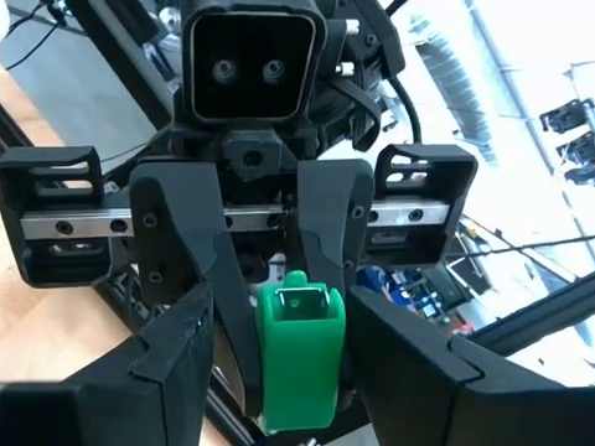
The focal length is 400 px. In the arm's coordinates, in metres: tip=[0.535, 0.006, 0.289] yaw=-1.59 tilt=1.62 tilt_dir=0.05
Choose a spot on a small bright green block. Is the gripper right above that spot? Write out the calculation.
Small bright green block: pixel (301, 321)
Where the gripper would land: (246, 317)
Offset right in the picture ≈ 0.001 m
Offset up in the picture ≈ -0.015 m
Picture right, in the arm's axes = (cos(yaw), sin(yaw)) = (cos(-1.59), sin(-1.59)) = (-0.019, -1.000)
Picture up, in the arm's axes = (-sin(yaw), cos(yaw)) = (1.000, -0.019)
Move = offset right × picture right + offset up × picture up = 0.001 × (-0.019, -1.000) + (-0.015) × (1.000, -0.019) = (-0.015, -0.001) m
Target = tip + move = (0.535, 0.006) + (-0.015, -0.001) = (0.520, 0.005) m
Distance to move = √((-0.015)² + (-0.001)²) = 0.015 m
Lined up (within 0.02 m)? 0.015 < 0.02, so yes
